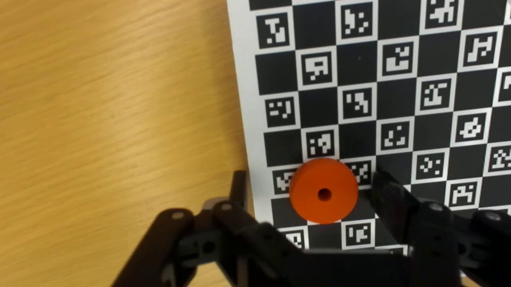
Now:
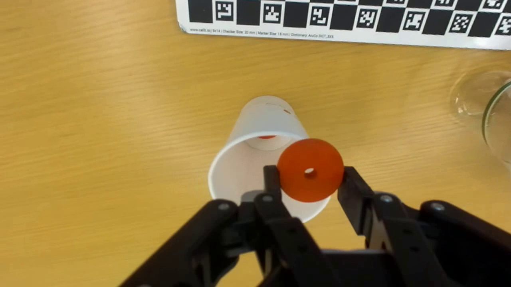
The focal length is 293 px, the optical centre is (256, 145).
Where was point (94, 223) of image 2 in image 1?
out of view
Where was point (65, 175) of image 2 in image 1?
out of view
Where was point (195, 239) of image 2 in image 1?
on the gripper
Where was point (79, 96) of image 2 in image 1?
out of view
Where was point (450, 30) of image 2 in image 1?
out of view
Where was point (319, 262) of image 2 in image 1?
on the gripper
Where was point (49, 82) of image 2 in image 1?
out of view
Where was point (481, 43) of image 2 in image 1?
out of view
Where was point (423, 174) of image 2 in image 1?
out of view
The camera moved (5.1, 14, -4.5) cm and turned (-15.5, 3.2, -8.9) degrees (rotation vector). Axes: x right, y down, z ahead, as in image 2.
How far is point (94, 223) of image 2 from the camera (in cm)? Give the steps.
Match in image 1: out of view, so can't triangulate
Depth by eye ≈ 37.4 cm
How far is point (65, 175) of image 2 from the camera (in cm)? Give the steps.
Match in image 1: out of view, so can't triangulate
Depth by eye ≈ 33.8 cm
